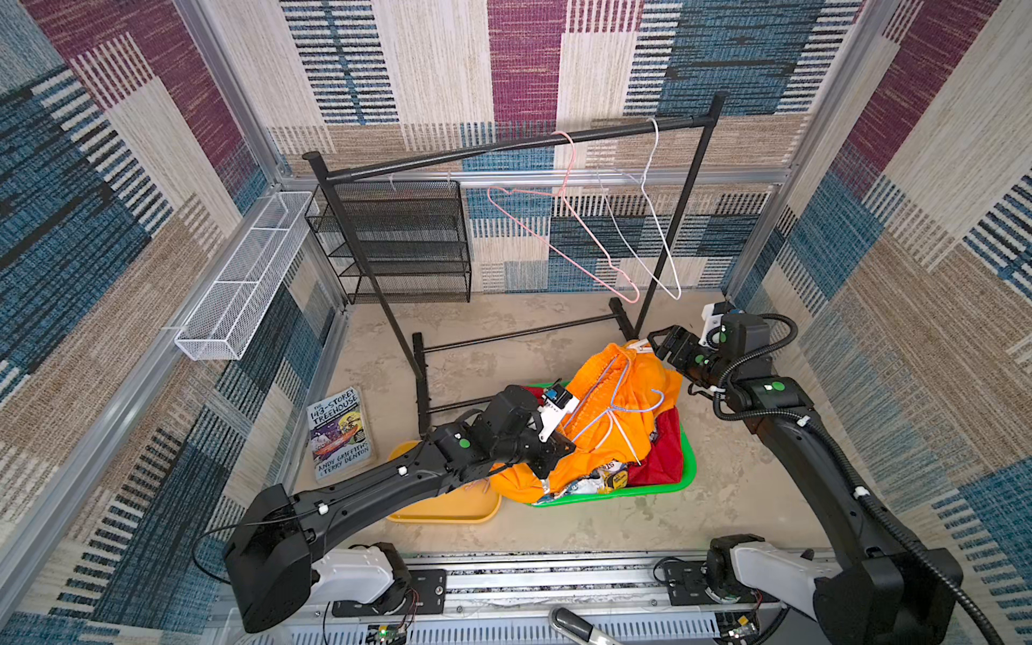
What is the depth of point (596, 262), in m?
1.191
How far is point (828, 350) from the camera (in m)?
0.884
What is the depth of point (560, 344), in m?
1.112
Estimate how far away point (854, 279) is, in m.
0.803
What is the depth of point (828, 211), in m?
0.868
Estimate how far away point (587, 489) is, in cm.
75.9
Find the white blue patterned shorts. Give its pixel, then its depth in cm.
(614, 474), 79.7 cm
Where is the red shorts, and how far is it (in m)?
(660, 459), 0.833 m
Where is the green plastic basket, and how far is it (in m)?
(632, 490), 0.806 m
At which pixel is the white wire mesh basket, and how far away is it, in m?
(277, 229), 0.909 m
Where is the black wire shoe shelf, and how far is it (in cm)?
(413, 234), 111.2 cm
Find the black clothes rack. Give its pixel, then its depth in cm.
(417, 366), 98.8 cm
